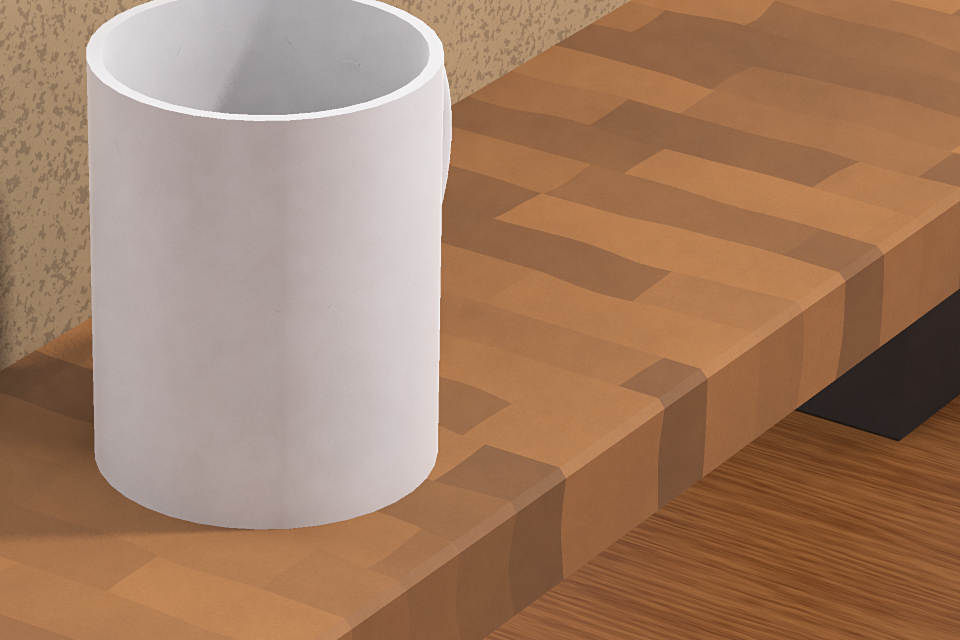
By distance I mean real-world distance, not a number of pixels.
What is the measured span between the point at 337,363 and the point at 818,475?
1.992 metres

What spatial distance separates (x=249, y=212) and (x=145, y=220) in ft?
0.081

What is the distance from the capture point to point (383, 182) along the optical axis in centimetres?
95.1

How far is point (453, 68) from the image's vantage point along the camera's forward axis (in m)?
1.187

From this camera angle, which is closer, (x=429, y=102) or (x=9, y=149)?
(x=429, y=102)

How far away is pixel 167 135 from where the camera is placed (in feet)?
3.084

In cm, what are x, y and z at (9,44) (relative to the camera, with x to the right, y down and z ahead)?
(-10.6, -6.2, 101.4)

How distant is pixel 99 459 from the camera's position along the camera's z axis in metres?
0.997

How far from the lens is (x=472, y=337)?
106.3 centimetres

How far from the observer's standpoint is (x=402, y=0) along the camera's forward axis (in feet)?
3.791

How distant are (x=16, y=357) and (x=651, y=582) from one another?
5.819ft

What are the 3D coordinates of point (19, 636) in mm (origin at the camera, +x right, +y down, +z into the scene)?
(-95, 66, 931)

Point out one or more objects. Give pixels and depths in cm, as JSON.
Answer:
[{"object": "mug", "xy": [266, 256], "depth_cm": 94.7}]

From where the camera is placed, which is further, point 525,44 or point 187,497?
point 525,44

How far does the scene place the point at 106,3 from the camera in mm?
1042

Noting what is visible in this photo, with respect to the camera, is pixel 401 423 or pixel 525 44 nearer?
pixel 401 423

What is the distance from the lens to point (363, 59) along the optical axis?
100.0 cm

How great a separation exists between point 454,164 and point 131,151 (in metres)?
0.218
